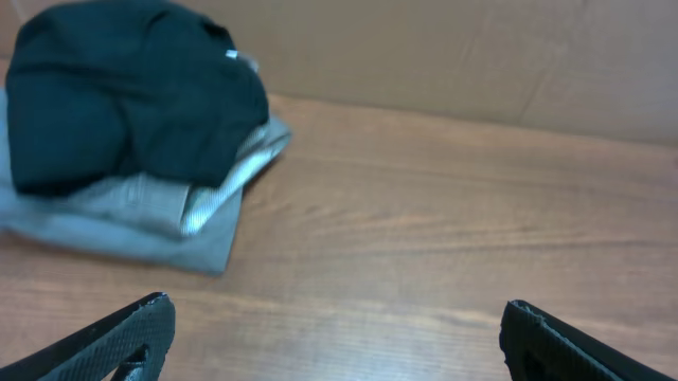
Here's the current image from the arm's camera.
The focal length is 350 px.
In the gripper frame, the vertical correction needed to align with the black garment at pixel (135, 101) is 0.01 m up.
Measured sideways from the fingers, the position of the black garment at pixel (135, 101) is 0.18 m to the left.
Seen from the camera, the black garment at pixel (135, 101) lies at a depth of 0.30 m.
